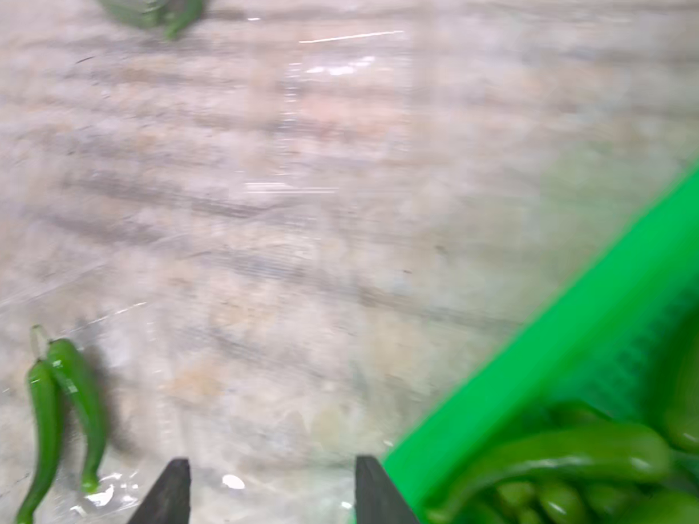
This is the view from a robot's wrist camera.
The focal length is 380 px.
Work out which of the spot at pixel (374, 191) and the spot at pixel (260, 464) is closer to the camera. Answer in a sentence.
The nearer one is the spot at pixel (260, 464).
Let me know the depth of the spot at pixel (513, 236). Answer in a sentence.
That's 273 mm.
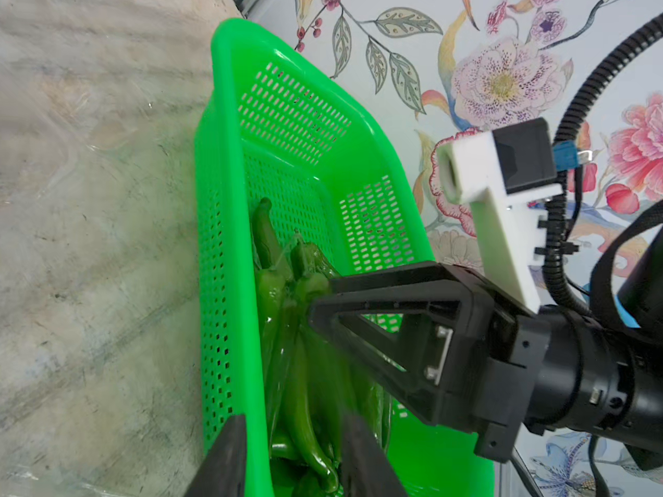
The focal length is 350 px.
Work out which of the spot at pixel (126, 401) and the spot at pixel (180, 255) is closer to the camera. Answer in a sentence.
The nearer one is the spot at pixel (126, 401).
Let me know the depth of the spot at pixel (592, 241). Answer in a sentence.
That's 486 mm.
